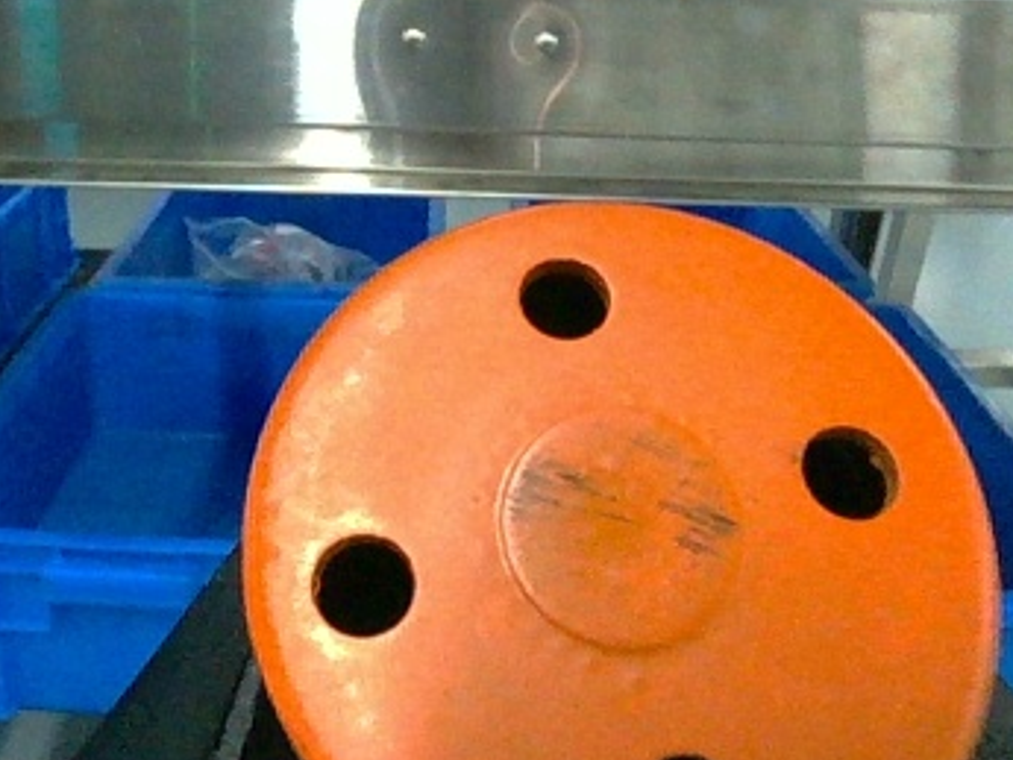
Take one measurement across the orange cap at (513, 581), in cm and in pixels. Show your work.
Real span ≈ 4.2 cm
Edge pixels: (248, 581), (993, 581)
Apparent span = 993 − 248 = 745 px
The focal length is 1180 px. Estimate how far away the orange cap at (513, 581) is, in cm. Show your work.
Depth = focal length × real span ÷ apparent span = 1180 × 4.2 ÷ 745 = 6.7 cm
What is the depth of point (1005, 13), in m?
0.48
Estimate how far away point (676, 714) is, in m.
0.06
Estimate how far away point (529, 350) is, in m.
0.07
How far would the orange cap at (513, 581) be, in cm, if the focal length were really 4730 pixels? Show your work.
Depth = focal length × real span ÷ apparent span = 4730 × 4.2 ÷ 745 = 26.7 cm
